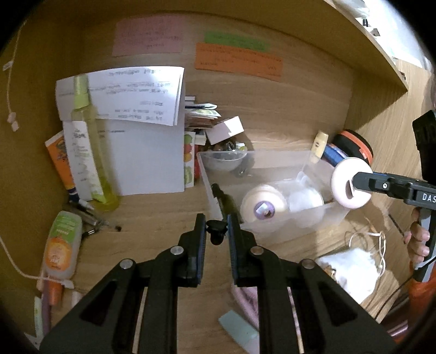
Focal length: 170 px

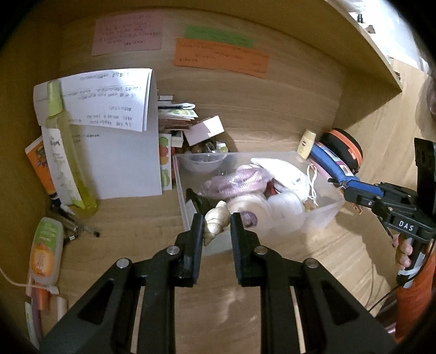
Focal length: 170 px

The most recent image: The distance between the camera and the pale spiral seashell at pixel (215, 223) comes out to 0.11 m.
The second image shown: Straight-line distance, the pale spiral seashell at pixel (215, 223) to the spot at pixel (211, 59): 0.32 m.
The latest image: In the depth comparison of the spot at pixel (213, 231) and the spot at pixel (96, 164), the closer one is the spot at pixel (213, 231).
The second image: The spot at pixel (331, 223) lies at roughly 0.29 m from the camera.
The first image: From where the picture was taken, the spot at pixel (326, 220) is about 0.24 m away.
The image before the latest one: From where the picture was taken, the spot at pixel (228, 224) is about 0.11 m away.
